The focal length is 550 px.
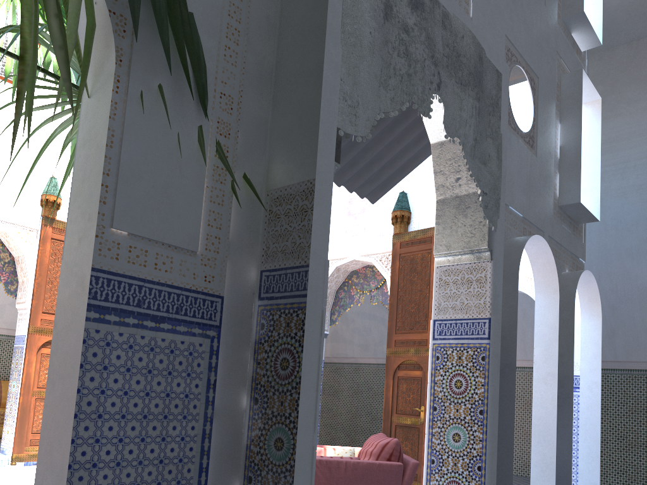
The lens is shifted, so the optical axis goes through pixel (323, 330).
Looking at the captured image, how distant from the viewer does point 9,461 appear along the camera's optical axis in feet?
17.8

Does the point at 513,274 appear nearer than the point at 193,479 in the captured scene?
No

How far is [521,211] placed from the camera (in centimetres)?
336

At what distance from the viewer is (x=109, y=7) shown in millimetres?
1367

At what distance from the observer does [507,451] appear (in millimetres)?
2852

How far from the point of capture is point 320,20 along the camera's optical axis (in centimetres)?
170

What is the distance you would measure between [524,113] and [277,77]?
3740 mm

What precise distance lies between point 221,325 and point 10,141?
5.14m

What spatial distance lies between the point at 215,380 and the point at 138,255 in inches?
16.2

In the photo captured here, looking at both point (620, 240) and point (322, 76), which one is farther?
point (620, 240)

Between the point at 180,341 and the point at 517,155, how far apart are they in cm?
262

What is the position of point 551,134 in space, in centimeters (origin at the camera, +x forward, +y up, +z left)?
(380, 134, -157)

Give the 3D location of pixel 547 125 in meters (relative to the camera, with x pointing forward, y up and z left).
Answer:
(3.74, 1.38, -1.51)

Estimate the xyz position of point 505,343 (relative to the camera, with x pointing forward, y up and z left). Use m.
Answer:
(2.93, -0.07, -0.97)

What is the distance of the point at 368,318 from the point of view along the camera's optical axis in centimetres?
852

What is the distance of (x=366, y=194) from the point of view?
3.33 m

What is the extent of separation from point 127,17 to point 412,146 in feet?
6.56

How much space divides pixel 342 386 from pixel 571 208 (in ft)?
17.3

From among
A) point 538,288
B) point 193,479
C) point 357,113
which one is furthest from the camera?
point 538,288

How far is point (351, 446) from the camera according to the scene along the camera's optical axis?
8415 millimetres

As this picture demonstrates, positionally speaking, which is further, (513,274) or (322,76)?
(513,274)

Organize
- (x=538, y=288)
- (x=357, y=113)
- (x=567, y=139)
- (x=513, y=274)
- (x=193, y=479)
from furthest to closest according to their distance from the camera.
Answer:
(x=567, y=139) → (x=538, y=288) → (x=513, y=274) → (x=357, y=113) → (x=193, y=479)

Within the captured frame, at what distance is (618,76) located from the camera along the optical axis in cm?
657
